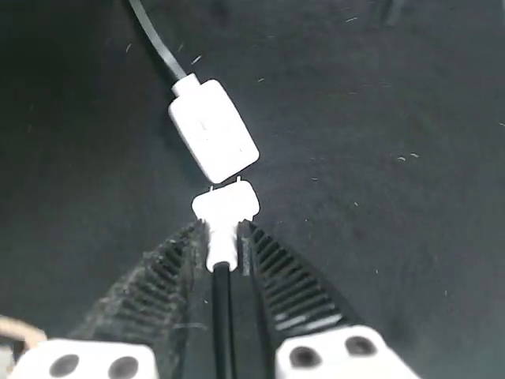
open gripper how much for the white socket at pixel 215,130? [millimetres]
My estimate is 33 mm.

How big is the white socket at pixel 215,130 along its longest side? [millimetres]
It measures roughly 57 mm.

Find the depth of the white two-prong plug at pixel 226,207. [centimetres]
Roughly 13.8 cm.

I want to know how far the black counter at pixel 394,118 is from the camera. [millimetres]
Roughly 240 mm.

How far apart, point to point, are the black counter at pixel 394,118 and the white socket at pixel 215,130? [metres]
Looks like 0.127 m.

